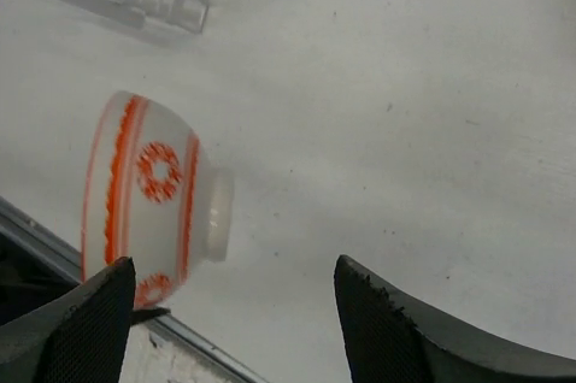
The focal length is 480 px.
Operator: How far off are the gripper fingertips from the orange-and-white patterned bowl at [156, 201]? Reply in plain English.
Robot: 7 centimeters, roughly.
